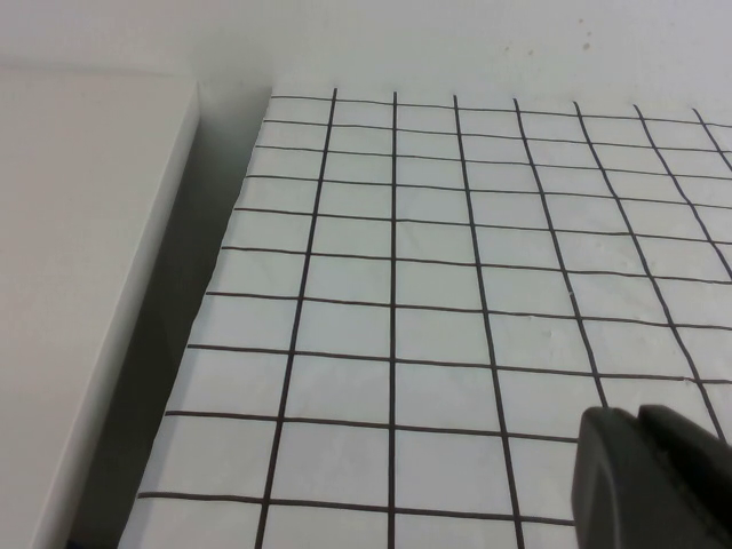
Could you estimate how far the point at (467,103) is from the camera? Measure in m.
0.564 m
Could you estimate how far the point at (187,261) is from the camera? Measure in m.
0.681 m
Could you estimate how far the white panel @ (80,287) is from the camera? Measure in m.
0.367 m
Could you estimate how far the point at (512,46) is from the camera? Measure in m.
0.543 m
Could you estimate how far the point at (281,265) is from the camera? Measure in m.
0.385 m
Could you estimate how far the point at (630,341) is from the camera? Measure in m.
0.359 m
